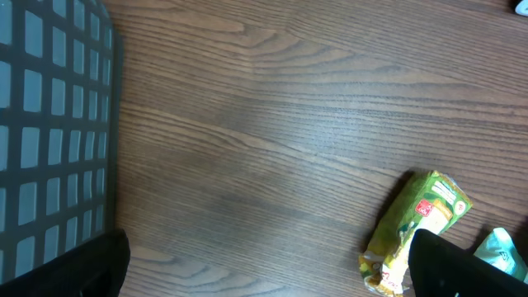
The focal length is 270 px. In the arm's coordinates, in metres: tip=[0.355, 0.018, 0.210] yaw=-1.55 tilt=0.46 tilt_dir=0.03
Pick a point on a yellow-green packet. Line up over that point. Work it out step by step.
Yellow-green packet: pixel (431, 203)
Where the gripper would land: (264, 178)
Error right in the image ~ 0.165 m
Error up in the image ~ -0.016 m
Image right, in the arm's axes = (cos(yaw), sin(yaw)) = (cos(-1.55), sin(-1.55)) = (0.021, -1.000)
Image up, in the arm's axes = (-sin(yaw), cos(yaw)) = (1.000, 0.021)
Move = error right * image right + error up * image up = 0.165 * (0.021, -1.000) + (-0.016) * (1.000, 0.021) = (-0.013, -0.165) m
New position = tip + move = (0.355, 0.018) + (-0.013, -0.165) = (0.342, -0.147) m
Length of the move = sqrt((-0.013)**2 + (-0.165)**2) = 0.166 m
Lined up to begin with (within 0.02 m)? 0.166 >= 0.02, so no
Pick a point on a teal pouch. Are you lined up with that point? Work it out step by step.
Teal pouch: pixel (496, 252)
Where the gripper would land: (264, 178)
Error right in the image ~ 0.243 m
Error up in the image ~ -0.070 m
Image right, in the arm's axes = (cos(yaw), sin(yaw)) = (cos(-1.55), sin(-1.55)) = (0.021, -1.000)
Image up, in the arm's axes = (-sin(yaw), cos(yaw)) = (1.000, 0.021)
Move = error right * image right + error up * image up = 0.243 * (0.021, -1.000) + (-0.070) * (1.000, 0.021) = (-0.065, -0.244) m
New position = tip + move = (0.355, 0.018) + (-0.065, -0.244) = (0.290, -0.226) m
Length of the move = sqrt((-0.065)**2 + (-0.244)**2) = 0.253 m
Lined up (within 0.02 m)? 0.253 >= 0.02, so no
